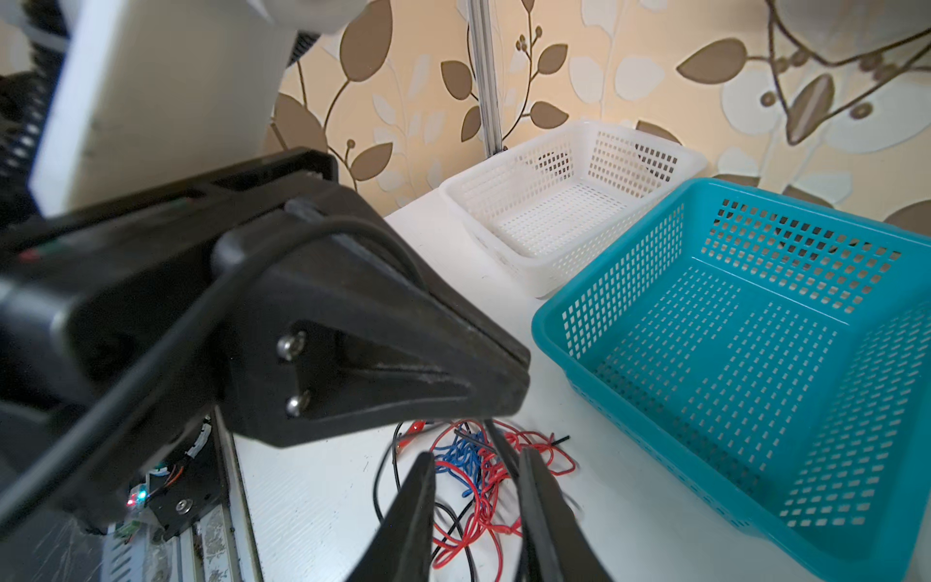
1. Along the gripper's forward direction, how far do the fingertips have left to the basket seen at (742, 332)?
It's 270 millimeters.
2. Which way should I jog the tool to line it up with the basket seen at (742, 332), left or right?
Going by the photo, right.
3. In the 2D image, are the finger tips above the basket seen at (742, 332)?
No.
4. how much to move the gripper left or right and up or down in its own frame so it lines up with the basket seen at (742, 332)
Move 323 millimeters right and 137 millimeters down.
